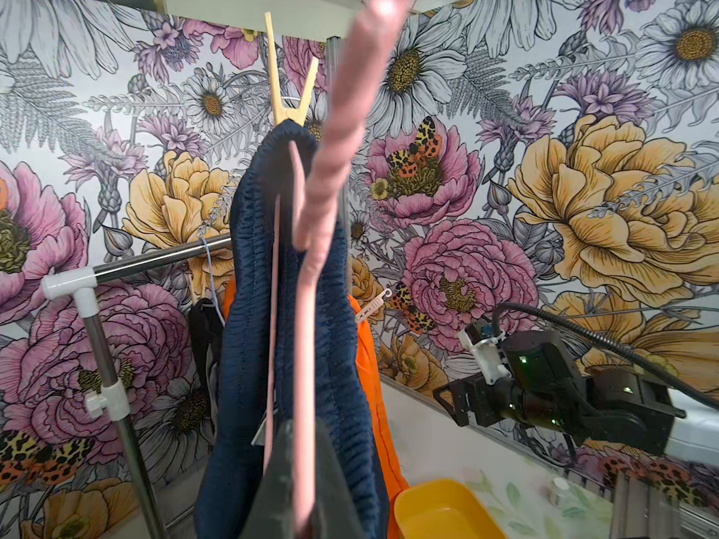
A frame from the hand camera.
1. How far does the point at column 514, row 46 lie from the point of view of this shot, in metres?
The camera is 0.693 metres from the point at column 514, row 46.
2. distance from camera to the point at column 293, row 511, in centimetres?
6.6 centimetres from the camera.
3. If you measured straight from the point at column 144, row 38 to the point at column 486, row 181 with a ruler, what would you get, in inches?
Around 29.9 inches, point to point.
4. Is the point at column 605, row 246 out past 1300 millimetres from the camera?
no
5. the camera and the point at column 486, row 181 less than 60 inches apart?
yes
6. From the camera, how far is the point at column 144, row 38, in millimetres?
Maybe 540 millimetres.
